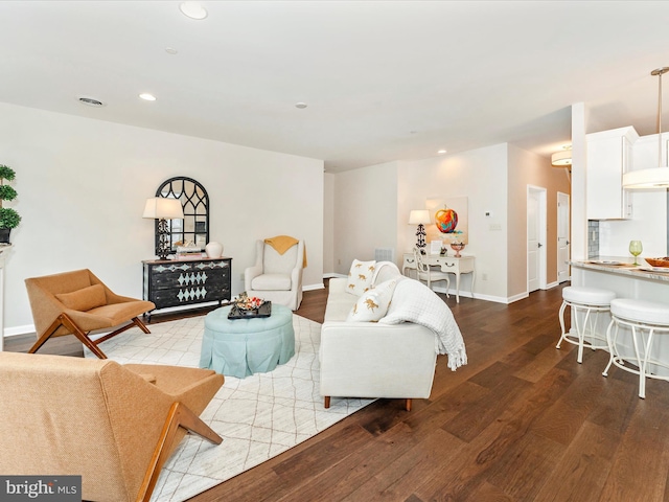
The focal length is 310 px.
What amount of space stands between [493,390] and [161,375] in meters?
2.31

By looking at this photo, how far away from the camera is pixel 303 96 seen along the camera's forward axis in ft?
10.7

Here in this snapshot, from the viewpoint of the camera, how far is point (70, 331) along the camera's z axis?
285 cm

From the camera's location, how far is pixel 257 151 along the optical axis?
17.8ft

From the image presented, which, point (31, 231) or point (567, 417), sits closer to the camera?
point (567, 417)

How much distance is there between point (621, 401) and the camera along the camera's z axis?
7.35 ft

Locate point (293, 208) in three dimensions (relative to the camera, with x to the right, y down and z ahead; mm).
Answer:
(-794, -814, 5945)

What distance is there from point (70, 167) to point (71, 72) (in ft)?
5.04

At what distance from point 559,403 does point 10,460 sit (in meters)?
2.97

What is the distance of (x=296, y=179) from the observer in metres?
5.96

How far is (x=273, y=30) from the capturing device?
2.19m

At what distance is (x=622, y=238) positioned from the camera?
146 inches

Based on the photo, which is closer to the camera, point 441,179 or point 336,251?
point 441,179

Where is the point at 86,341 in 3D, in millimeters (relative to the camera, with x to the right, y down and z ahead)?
(-2302, 839, 2867)

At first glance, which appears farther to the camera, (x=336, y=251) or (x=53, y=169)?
(x=336, y=251)

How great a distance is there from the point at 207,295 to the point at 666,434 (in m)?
4.70

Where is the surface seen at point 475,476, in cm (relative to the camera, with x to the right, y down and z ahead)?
(71, 113, 155)

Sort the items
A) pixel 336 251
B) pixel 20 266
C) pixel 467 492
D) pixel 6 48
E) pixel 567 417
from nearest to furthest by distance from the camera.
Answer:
pixel 467 492 → pixel 567 417 → pixel 6 48 → pixel 20 266 → pixel 336 251

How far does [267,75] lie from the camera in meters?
2.82

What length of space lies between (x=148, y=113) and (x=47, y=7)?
1.85 meters

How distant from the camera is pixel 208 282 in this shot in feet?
14.8

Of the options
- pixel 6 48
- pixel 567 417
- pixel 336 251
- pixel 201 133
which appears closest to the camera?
pixel 567 417

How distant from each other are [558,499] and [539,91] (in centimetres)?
345
